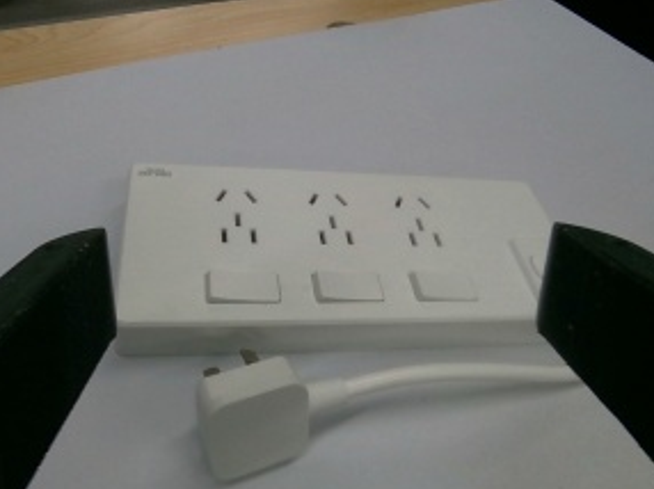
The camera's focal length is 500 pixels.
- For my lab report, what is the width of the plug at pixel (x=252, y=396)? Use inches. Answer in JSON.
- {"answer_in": 1.5}
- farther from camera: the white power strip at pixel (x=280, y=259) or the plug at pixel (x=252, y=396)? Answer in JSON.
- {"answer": "white power strip"}
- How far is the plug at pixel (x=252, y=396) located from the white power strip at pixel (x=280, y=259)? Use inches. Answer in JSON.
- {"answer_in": 2.6}
